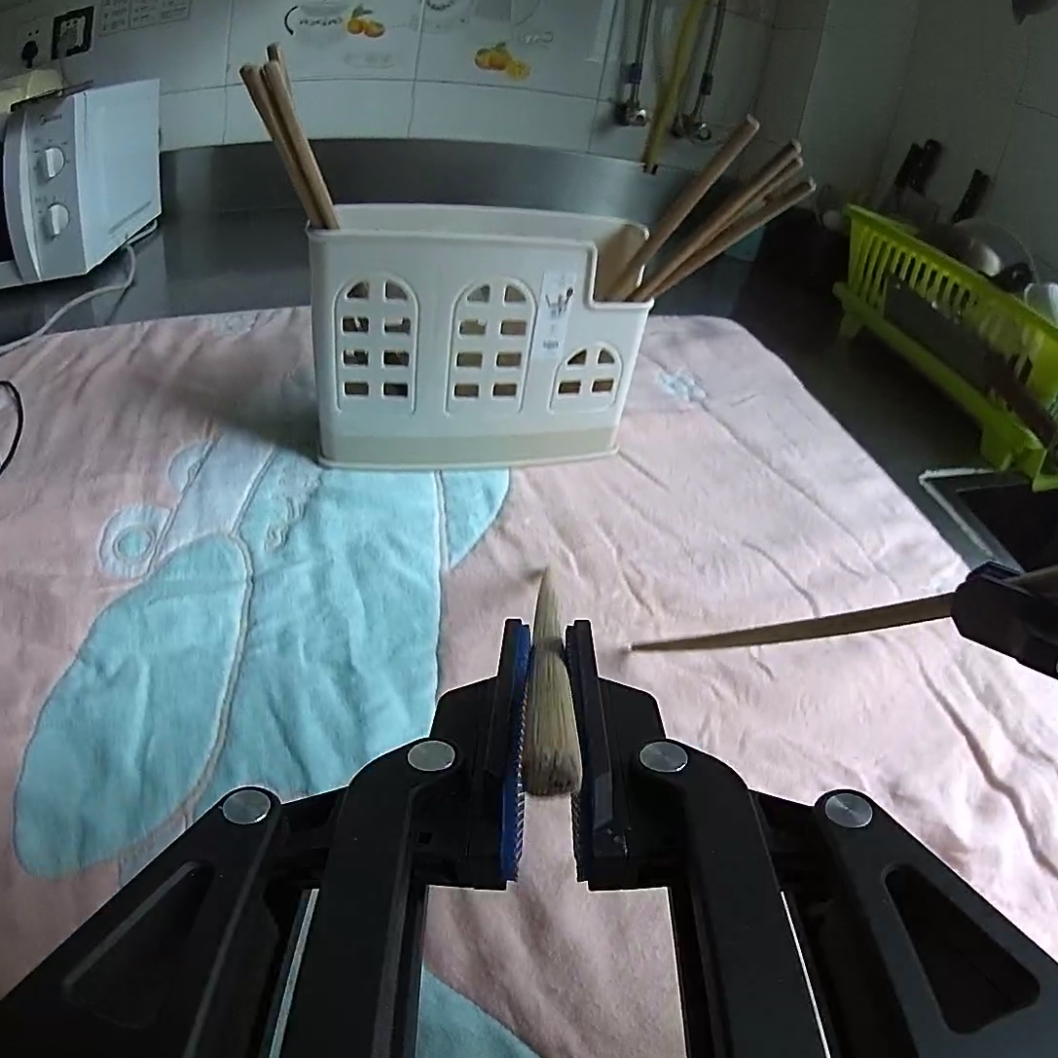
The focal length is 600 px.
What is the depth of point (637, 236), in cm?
35.1
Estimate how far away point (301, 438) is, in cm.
36.2
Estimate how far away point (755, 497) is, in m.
0.386
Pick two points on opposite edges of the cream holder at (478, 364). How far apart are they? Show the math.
Real span: about 15.7 cm
Edge pixels: (479, 207), (479, 466)
Apparent span = 466 - 207 = 259 px
